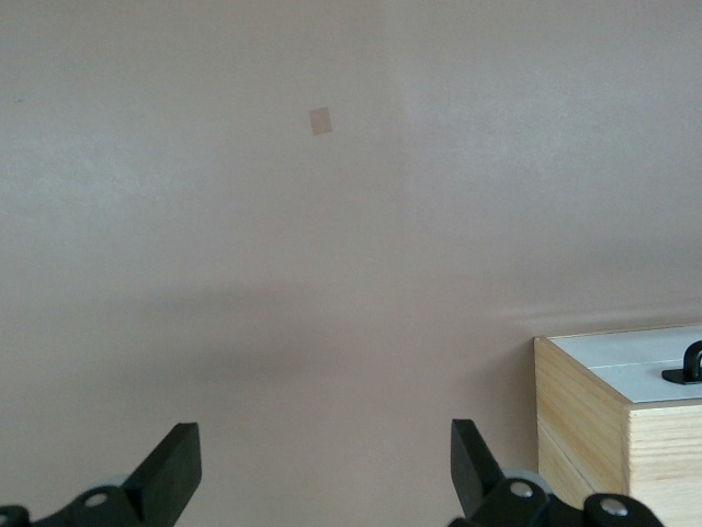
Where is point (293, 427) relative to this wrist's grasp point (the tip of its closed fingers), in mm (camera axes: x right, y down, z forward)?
(-73, 156, 417)

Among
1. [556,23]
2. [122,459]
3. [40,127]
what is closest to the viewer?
[556,23]

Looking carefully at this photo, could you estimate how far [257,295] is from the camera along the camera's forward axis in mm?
552

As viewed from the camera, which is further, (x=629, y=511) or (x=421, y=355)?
(x=421, y=355)

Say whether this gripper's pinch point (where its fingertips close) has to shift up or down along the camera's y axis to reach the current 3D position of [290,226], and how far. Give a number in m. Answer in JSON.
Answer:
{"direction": "up", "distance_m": 0.115}

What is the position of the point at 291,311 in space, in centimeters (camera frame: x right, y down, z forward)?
(-8.2, 5.6, 55.5)

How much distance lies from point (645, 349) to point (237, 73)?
572mm

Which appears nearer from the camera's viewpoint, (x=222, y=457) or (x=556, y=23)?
(x=556, y=23)

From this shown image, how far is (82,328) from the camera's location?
1.857ft

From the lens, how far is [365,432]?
580mm

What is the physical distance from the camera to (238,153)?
1.716 feet

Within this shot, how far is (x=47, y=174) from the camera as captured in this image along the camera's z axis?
533 millimetres

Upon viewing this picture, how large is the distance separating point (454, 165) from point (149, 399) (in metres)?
0.510

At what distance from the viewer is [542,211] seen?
1.723 ft

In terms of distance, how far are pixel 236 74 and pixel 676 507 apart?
0.622 meters

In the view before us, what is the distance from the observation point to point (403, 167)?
20.49 inches

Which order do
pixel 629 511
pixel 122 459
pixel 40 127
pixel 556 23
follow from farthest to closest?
pixel 122 459, pixel 40 127, pixel 556 23, pixel 629 511

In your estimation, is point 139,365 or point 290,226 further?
point 139,365

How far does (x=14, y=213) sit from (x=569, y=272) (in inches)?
28.14

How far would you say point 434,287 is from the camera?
54.5 cm

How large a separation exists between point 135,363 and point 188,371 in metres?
0.073

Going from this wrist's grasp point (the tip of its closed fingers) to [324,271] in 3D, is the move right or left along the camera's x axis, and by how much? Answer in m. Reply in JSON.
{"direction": "left", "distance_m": 0.028}

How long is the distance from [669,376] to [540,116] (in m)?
0.313

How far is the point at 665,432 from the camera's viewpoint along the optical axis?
1.157 ft

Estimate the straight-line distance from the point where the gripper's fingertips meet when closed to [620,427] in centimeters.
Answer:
33.0

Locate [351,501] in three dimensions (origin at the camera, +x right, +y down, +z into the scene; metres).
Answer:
(-0.004, 0.329, 0.597)

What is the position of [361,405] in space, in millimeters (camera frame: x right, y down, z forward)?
(9, 185, 574)
